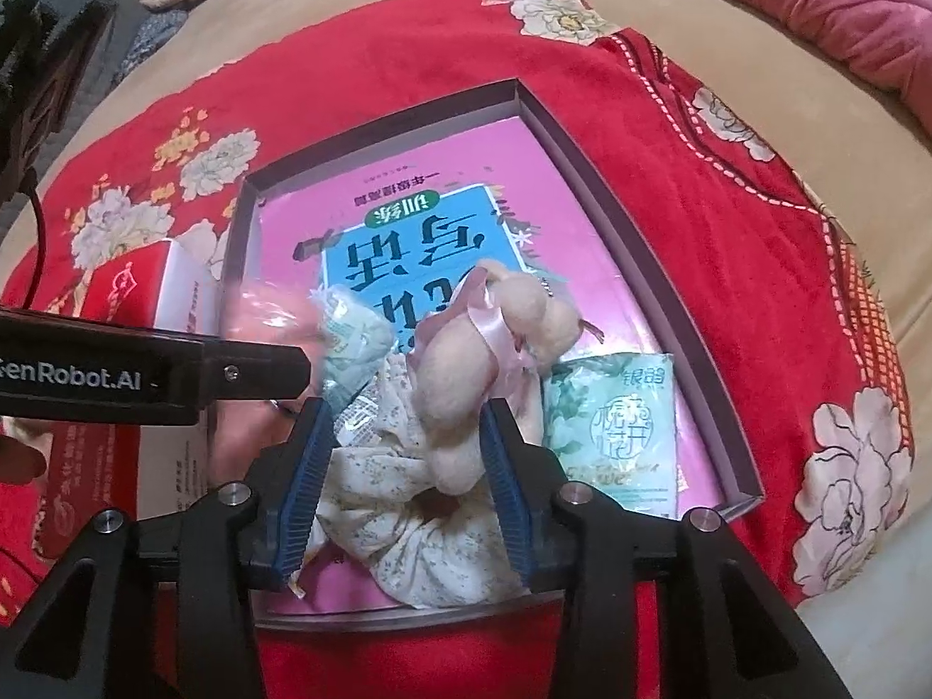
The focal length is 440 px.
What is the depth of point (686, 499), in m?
0.143
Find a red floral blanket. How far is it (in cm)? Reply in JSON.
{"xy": [775, 286], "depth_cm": 17.3}
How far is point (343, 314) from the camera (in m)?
0.210
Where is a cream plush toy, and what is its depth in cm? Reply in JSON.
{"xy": [503, 331], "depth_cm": 12.1}
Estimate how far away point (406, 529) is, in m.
0.147
